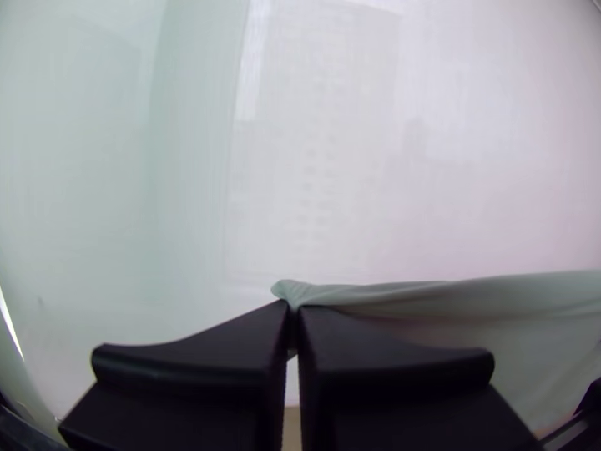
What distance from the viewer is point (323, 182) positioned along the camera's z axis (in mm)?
392

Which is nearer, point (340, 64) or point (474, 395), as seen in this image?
point (474, 395)

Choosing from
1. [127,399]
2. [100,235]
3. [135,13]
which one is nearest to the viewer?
[127,399]

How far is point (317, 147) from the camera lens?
14.84 inches

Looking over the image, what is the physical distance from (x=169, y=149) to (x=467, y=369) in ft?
1.326

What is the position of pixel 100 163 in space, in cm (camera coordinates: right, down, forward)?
(-30.1, -9.5, 35.3)

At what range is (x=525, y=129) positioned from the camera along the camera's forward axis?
1.260ft

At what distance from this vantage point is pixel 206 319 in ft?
1.442

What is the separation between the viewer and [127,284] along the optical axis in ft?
1.356

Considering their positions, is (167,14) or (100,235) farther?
(100,235)

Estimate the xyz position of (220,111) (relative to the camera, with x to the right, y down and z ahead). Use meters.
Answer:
(-0.105, -0.151, 0.351)

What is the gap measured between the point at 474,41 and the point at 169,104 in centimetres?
48.2

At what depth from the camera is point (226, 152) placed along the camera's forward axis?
0.369m

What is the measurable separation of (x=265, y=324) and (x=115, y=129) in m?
0.409

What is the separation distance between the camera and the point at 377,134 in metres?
0.377

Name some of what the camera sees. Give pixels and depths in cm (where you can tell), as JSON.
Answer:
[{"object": "t-shirt", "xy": [446, 293]}, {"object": "pale blind", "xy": [312, 151], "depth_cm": 37.8}]

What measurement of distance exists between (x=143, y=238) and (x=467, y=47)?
59.3cm

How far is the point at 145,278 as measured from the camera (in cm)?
41.2
